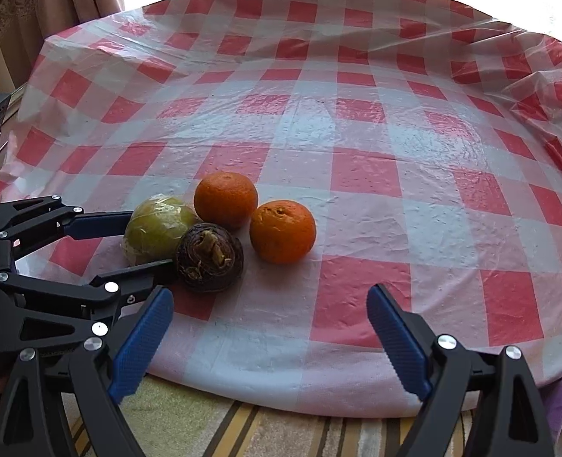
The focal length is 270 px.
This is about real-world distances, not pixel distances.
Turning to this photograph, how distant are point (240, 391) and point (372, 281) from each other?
0.315 feet

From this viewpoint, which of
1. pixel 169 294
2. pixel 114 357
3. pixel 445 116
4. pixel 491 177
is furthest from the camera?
pixel 445 116

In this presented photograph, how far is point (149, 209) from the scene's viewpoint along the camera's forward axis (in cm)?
15.2

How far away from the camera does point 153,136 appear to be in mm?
269

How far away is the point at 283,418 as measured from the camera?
4.19 inches

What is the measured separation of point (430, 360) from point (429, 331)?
1.5 centimetres

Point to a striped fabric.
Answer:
(272, 451)

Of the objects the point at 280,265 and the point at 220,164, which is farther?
the point at 220,164

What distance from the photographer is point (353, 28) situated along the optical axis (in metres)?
0.387

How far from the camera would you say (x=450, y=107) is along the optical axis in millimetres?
286

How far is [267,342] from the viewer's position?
0.431 ft

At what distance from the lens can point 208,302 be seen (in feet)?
0.485

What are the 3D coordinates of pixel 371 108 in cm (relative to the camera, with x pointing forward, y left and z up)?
(27.5, -10.8, 13.9)

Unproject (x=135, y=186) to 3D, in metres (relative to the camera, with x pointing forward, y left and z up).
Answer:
(0.217, 0.134, 0.038)

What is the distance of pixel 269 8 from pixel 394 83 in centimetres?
31.2

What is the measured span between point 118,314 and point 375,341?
0.426ft

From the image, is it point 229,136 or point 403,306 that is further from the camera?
point 229,136

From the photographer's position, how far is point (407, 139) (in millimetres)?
235
